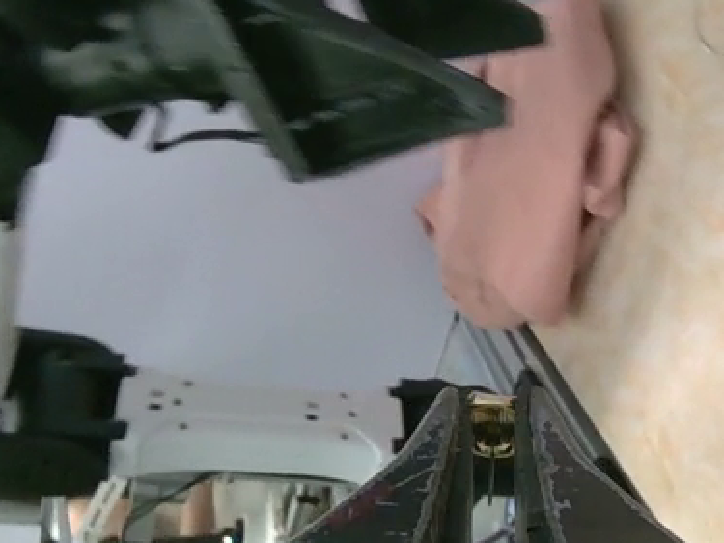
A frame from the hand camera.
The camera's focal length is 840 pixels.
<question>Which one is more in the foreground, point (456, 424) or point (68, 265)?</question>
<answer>Point (456, 424)</answer>
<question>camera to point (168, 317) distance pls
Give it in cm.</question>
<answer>~93.0 centimeters</answer>
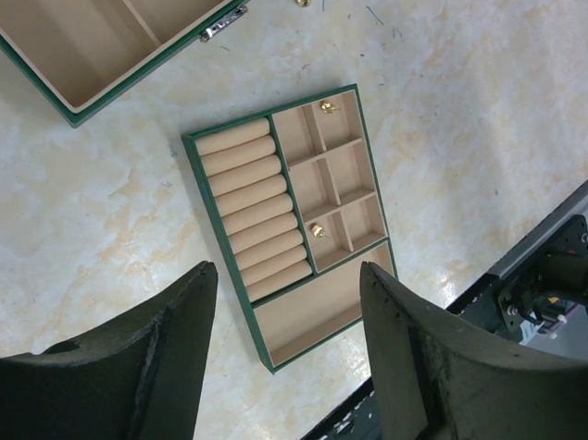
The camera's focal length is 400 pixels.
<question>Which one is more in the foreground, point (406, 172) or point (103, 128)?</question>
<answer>Point (103, 128)</answer>
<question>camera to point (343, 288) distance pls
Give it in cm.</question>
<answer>~40.0 centimeters</answer>
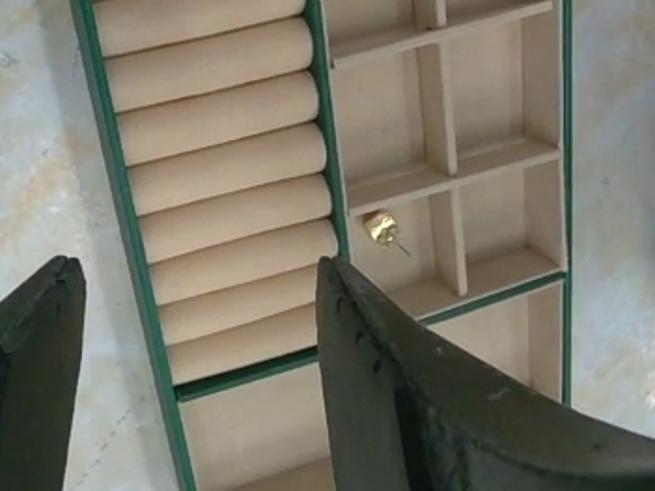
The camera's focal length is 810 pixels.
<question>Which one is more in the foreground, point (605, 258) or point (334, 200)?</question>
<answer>Point (334, 200)</answer>
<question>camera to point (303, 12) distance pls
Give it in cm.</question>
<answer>~23.6 centimeters</answer>
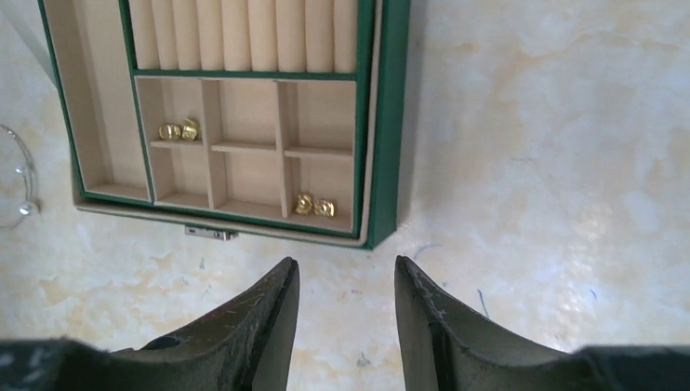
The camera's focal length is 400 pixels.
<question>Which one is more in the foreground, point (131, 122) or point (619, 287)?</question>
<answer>Point (619, 287)</answer>
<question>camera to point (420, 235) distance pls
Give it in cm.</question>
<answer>~27.5 centimeters</answer>
